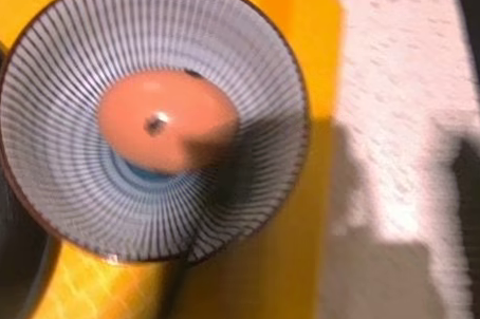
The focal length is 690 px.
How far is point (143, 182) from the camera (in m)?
0.263
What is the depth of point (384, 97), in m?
0.325
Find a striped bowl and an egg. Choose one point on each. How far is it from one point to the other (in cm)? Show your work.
Striped bowl: pixel (142, 19), depth ≈ 26.8 cm
Egg: pixel (165, 111), depth ≈ 25.1 cm
Gap across the image ≈ 4.0 cm
Depth gap = 26.8 - 25.1 = 1.7 cm
Total distance = √(gap across the image² + depth gap²) = √(4.0² + 1.7²) = 4.3 cm
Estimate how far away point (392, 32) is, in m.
0.333
